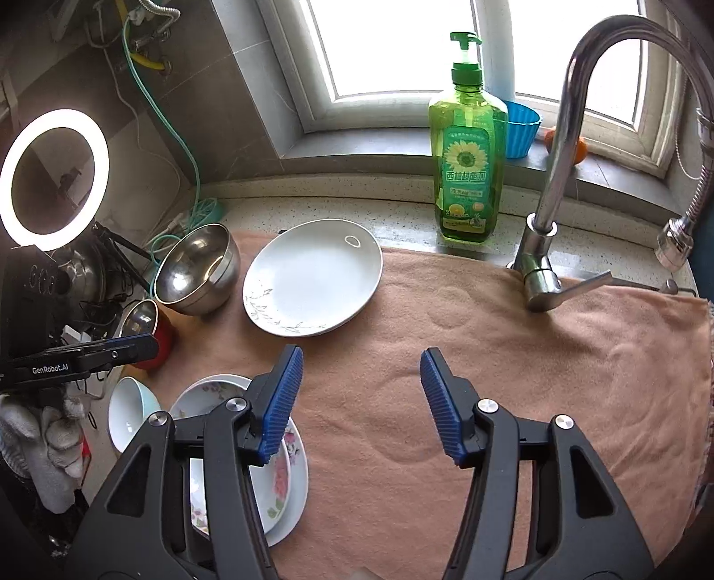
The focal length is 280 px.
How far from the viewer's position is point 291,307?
1.101 feet

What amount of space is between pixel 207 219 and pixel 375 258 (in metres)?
0.439

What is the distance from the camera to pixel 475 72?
0.203m

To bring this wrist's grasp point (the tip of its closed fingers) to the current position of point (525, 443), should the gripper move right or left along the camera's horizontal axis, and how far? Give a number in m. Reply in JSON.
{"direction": "right", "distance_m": 0.050}

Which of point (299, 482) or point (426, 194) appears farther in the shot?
point (426, 194)

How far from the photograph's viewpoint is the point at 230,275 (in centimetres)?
33.7

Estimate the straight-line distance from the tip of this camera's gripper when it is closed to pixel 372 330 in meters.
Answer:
0.168

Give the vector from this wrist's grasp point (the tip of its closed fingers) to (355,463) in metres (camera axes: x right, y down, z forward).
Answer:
(-0.005, 0.133, 0.090)

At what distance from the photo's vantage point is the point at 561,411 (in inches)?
7.62

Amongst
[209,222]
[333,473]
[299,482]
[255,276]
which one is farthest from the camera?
[209,222]

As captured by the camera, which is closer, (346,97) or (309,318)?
(309,318)

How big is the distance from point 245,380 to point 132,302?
0.477m

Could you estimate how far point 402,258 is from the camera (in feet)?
1.130

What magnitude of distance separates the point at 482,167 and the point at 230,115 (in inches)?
18.09

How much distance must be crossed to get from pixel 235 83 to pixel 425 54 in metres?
0.341

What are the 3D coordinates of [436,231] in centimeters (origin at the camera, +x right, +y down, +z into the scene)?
(11.9, -7.9, 40.8)

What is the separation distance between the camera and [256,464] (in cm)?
6.3

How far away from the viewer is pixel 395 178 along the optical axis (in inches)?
16.91

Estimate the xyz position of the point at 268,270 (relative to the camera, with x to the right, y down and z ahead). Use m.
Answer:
(-0.126, -0.018, 0.369)

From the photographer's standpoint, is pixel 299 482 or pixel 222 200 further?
pixel 222 200

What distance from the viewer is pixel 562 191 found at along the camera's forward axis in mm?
195

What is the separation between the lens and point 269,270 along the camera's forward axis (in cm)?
36.9

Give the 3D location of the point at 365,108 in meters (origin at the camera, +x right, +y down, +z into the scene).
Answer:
(0.012, -0.336, 0.456)

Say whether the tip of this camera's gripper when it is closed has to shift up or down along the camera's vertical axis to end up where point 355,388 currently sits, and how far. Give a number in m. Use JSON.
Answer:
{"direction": "down", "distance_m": 0.069}

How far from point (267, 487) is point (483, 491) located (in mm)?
247

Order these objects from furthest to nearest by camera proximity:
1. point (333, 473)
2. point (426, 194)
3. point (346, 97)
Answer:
1. point (346, 97)
2. point (426, 194)
3. point (333, 473)

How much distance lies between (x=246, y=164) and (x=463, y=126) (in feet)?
1.515
